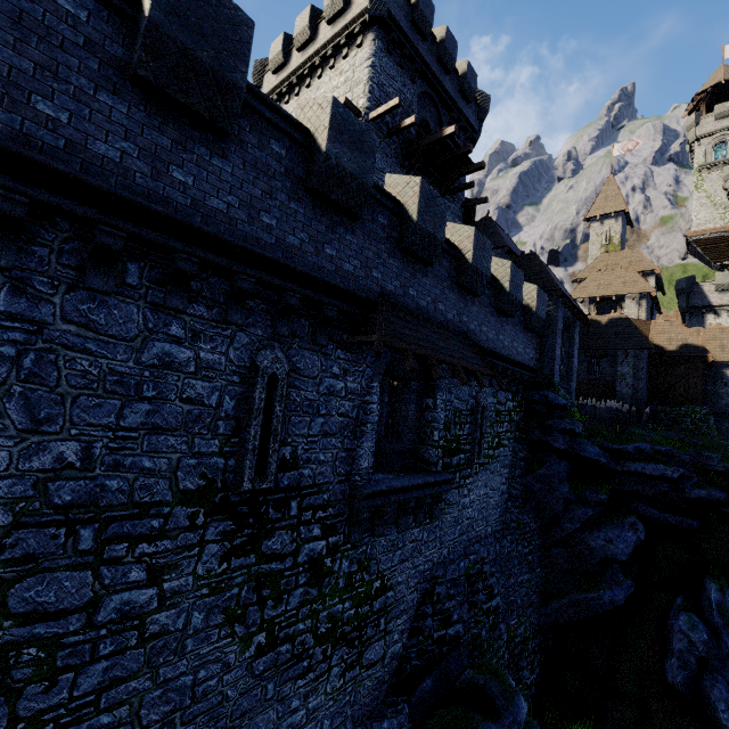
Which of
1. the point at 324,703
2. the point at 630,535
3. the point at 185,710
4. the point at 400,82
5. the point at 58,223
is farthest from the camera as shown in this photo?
the point at 400,82

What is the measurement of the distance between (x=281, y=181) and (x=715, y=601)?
2222 cm

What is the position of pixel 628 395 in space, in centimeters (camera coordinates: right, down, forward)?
(1918, 228, 2652)

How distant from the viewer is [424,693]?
10.2 meters

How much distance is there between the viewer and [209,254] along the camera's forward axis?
5820mm

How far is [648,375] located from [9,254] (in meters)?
35.8

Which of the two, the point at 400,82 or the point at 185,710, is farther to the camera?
the point at 400,82

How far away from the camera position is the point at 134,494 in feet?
17.8

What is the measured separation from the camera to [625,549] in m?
17.1

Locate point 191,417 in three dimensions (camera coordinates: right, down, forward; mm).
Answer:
(-2841, 872, 6000)

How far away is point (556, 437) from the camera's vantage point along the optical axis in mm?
17359

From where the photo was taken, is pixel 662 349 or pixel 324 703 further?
pixel 662 349

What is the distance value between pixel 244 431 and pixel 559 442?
15.9 m

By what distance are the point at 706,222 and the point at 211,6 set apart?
64.0 m

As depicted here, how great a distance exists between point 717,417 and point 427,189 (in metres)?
32.3

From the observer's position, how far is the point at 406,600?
34.7 ft

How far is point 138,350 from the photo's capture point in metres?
5.41

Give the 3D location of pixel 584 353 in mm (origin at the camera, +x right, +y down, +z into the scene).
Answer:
(17158, -842, 28375)

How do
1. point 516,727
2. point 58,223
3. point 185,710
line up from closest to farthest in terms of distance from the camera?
point 58,223
point 185,710
point 516,727

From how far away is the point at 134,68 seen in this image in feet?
15.5

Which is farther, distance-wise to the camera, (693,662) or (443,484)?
(693,662)

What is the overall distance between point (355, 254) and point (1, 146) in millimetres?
5637

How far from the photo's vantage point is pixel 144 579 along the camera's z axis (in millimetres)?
5531
